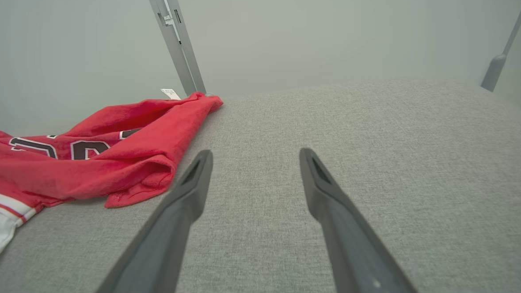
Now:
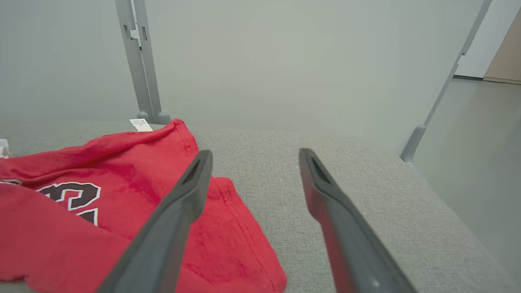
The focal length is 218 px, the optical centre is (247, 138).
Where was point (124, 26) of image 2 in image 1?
[158, 14]
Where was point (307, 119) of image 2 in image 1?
[359, 73]
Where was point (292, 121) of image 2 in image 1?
[341, 78]
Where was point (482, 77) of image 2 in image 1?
out of view
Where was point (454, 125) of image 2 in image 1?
out of view
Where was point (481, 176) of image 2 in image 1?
out of view
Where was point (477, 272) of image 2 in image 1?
out of view
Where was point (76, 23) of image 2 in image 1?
[117, 23]
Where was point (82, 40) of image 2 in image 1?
[125, 38]
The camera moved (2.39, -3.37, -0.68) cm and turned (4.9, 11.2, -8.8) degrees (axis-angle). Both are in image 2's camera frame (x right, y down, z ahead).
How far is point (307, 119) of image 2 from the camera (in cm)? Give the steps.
In image 1: (359, 73)
Lens distortion: small
Without the rotation = (359, 73) rotated by (-4.9, -11.2, 8.8) degrees = (314, 110)
Parallax in y = 110 - 119 = -9 px, too small to triangulate
Estimated depth: about 76.1 cm
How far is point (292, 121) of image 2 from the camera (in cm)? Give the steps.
In image 1: (341, 78)
Lens distortion: small
Without the rotation = (341, 78) rotated by (-4.9, -11.2, 8.8) degrees = (299, 111)
Parallax in y = 111 - 121 = -10 px
Pixels from centre = 111 - 138 = -27 px
Depth = (focal length * move down - pixels from centre * move ahead) / parallax = (218 * (-3.37) - (-27) * (-0.68)) / (-10) = (-734.66 - 18.36) / (-10) = -753.02 / (-10) = 75.3 cm
